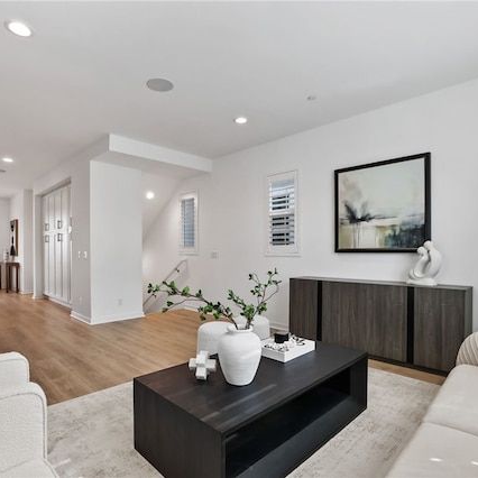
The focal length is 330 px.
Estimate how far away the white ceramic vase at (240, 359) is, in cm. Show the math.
Endpoints: (234, 325), (234, 385)
Actual size ≈ 30.9 cm
Size in pixels = 385 - 325 = 60 px
Depth = focal length · actual size / size in pixels = 330 · 30.9 / 60 = 169.9 cm
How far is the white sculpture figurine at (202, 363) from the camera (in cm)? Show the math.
Endpoints: (194, 375), (215, 358)
Actual size ≈ 14.9 cm
Size in pixels = √((215 - 194)² + (375 - 358)²) = 27 px
Depth = focal length · actual size / size in pixels = 330 · 14.9 / 27 = 182.1 cm
